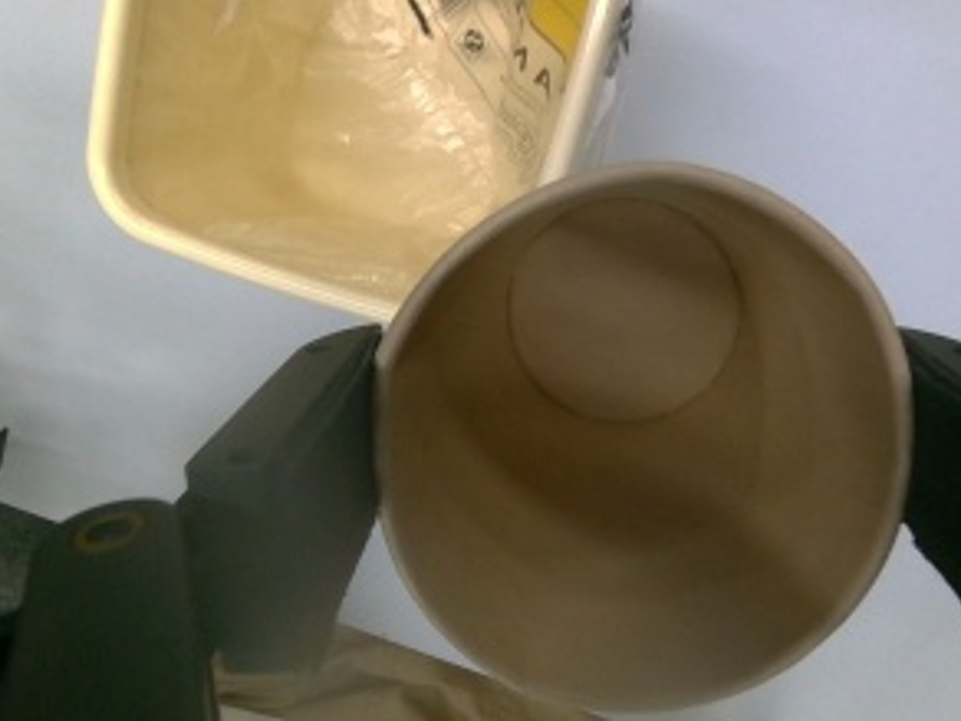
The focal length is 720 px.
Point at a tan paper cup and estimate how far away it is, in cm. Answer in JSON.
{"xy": [646, 383], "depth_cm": 16.5}
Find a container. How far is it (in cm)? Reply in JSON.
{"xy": [353, 77], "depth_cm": 35.7}
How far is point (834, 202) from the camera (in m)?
0.365
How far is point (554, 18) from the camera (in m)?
0.274
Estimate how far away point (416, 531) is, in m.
0.087
